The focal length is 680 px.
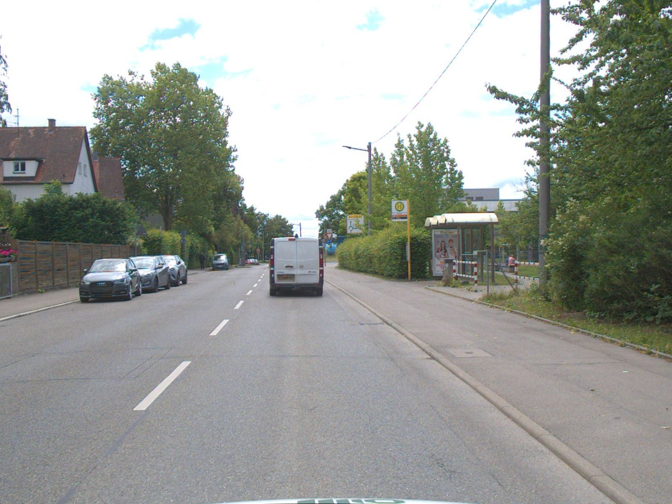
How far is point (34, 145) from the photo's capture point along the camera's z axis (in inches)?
2180

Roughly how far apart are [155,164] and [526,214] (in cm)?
5223

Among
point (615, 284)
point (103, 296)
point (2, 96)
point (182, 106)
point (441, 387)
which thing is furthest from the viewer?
point (182, 106)

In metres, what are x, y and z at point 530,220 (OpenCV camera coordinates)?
(11.95, -1.85, 42.04)

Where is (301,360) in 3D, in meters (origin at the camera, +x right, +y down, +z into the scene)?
(-0.49, 1.45, 9.54)

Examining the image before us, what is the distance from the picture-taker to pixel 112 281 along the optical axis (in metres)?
22.9

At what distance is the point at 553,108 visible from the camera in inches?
658

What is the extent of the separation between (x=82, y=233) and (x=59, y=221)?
1825 millimetres

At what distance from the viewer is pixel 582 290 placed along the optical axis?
14.6 metres

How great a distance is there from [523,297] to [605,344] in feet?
24.6

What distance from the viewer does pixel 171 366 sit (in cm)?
891

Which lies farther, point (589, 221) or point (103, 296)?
point (103, 296)

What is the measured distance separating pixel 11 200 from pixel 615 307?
40.3 meters

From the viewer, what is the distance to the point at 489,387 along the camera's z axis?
24.6 ft

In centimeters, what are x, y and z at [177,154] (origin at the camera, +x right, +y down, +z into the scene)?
(-1851, -1091, 7878)

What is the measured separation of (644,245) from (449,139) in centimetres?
2427

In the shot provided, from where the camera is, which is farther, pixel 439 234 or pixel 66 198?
pixel 66 198

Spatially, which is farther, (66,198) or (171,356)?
(66,198)

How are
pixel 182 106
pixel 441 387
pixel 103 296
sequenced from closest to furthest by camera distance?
pixel 441 387 < pixel 103 296 < pixel 182 106

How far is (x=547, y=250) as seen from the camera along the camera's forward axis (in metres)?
16.5

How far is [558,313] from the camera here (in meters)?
14.3

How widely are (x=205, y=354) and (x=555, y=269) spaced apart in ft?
27.3

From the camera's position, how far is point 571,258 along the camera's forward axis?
14828 millimetres
